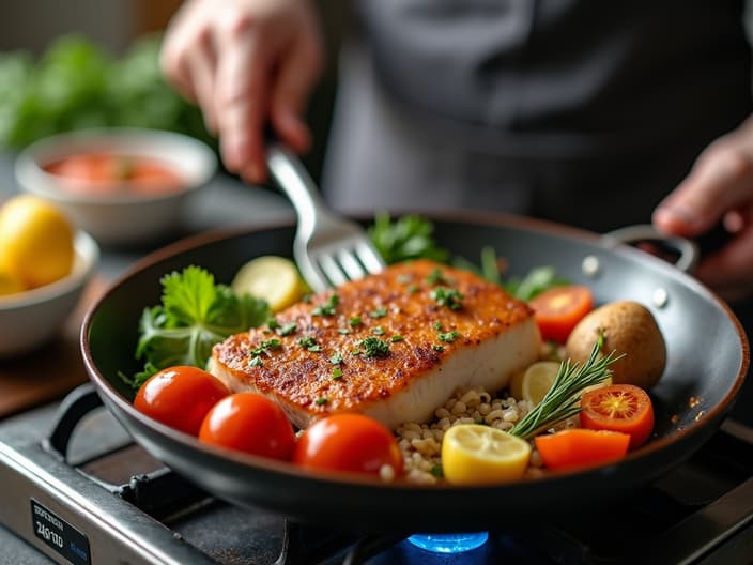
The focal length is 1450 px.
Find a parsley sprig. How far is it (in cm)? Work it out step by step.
Location: (191, 321)
Edges: (121, 375), (248, 294)
Size in the image = sqrt((248 - 121)^2 + (375 - 294)^2) = 151 px
Physical size ≈ 7.5 cm
Depth = focal length * physical size / size in the image = 1450 * 7.5 / 151 = 72.0 cm
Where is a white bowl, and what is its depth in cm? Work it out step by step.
Location: (125, 202)
Edges: (16, 177), (204, 183)
Size in the image = sqrt((204 - 16)^2 + (183 - 177)^2) = 188 px
Physical size ≈ 13.3 cm
Depth = focal length * physical size / size in the image = 1450 * 13.3 / 188 = 102.6 cm
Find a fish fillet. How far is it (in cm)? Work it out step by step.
Location: (383, 347)
Edges: (213, 372), (534, 324)
Size in the image = sqrt((534 - 213)^2 + (372 - 324)^2) = 325 px
Physical size ≈ 15.3 cm
Depth = focal length * physical size / size in the image = 1450 * 15.3 / 325 = 68.3 cm
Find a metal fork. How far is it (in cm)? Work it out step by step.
Location: (321, 228)
Edges: (270, 143), (352, 279)
Size in the image = sqrt((352 - 270)^2 + (279 - 143)^2) = 159 px
Physical size ≈ 8.9 cm
Depth = focal length * physical size / size in the image = 1450 * 8.9 / 159 = 81.2 cm
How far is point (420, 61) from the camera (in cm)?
98.4
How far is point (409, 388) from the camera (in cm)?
65.2
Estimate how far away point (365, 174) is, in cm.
106.9
